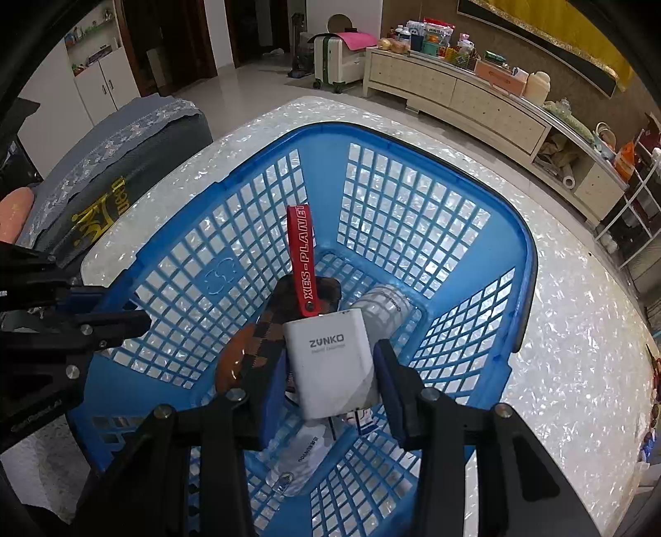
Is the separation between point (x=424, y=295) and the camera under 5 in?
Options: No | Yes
No
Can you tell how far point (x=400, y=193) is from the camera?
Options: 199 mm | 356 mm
199 mm
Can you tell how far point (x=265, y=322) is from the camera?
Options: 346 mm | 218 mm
218 mm
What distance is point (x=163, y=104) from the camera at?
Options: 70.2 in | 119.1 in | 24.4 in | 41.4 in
24.4 in
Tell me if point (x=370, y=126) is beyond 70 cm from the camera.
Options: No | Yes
No
